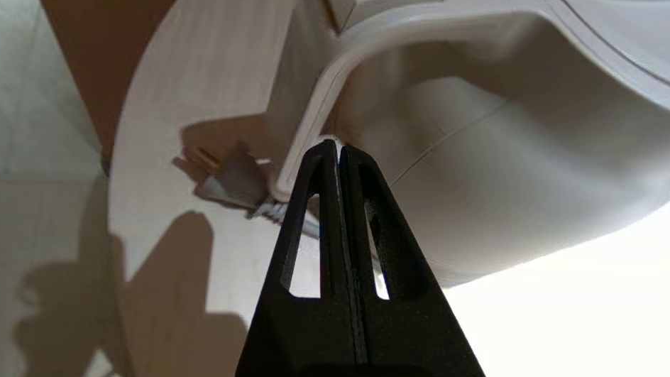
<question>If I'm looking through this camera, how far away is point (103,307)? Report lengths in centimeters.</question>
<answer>96.5 cm.</answer>
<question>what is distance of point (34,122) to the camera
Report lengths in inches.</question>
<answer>42.1 in.</answer>
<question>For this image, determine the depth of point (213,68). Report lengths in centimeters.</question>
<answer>32.4 cm.</answer>
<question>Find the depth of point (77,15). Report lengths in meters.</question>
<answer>0.597 m.</answer>
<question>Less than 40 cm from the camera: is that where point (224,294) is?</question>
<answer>Yes.</answer>
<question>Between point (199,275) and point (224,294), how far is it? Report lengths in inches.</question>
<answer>0.7 in.</answer>
